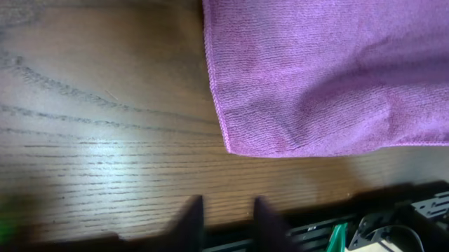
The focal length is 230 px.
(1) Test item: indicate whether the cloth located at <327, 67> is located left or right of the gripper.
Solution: Right.
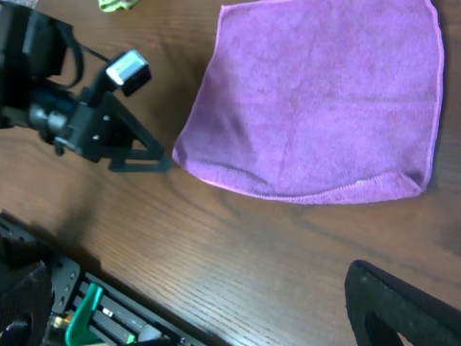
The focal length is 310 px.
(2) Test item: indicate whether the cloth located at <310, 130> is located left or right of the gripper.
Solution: Right.
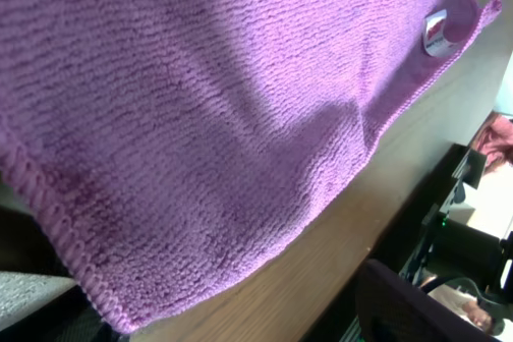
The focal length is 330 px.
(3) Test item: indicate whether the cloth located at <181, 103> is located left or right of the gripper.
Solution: Left.
